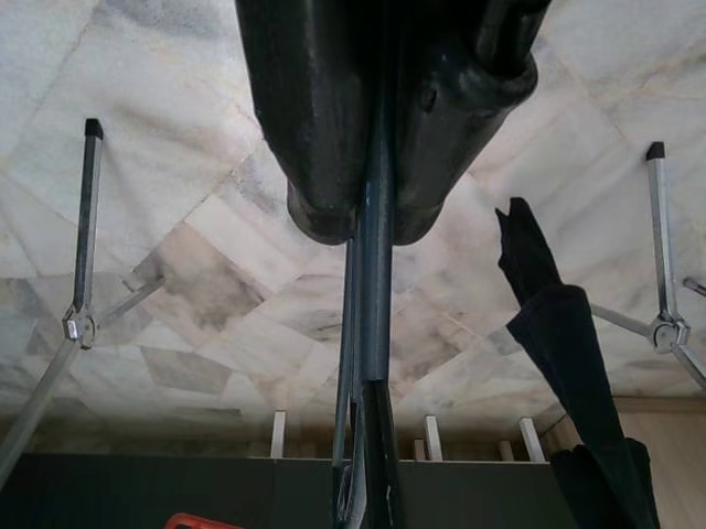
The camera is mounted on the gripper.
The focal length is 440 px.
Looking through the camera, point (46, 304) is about 1.133 metres away.
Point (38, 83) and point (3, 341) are 0.871 metres apart.
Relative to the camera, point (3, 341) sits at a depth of 1.242 metres.
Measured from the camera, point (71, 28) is 0.674 metres away.
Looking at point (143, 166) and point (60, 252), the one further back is point (60, 252).
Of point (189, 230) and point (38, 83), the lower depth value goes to point (38, 83).
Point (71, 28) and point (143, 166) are 0.247 metres apart.
